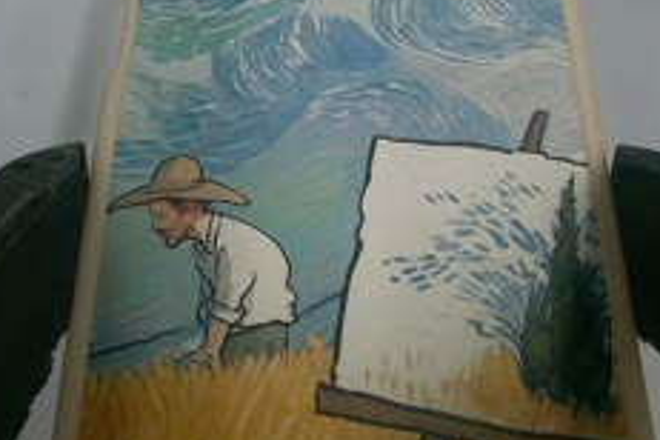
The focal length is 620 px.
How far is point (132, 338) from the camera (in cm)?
8.1
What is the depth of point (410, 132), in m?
0.092
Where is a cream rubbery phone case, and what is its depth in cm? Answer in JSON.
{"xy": [352, 315], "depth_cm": 8.2}
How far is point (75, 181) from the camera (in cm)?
8.4
